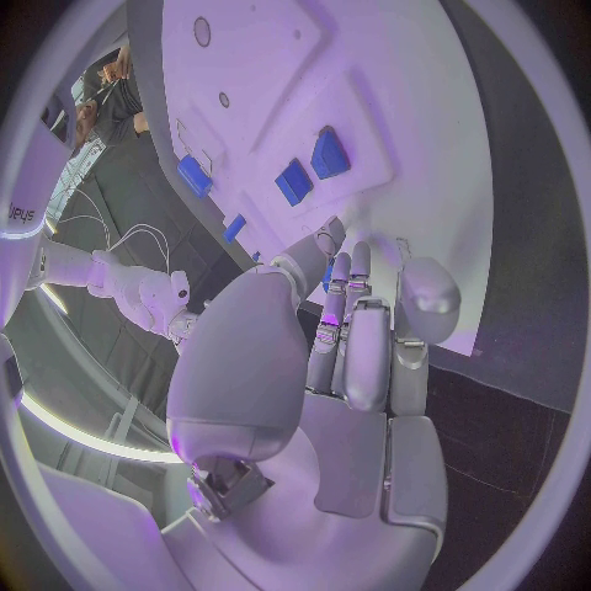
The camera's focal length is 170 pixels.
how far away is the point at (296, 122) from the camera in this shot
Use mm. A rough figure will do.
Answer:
87 mm
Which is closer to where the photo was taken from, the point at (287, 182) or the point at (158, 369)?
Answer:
The point at (287, 182)
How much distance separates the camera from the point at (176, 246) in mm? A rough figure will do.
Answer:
1151 mm
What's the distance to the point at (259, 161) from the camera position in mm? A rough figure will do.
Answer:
141 mm
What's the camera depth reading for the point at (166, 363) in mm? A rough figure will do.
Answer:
1196 mm
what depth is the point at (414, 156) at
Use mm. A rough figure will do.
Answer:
62 mm
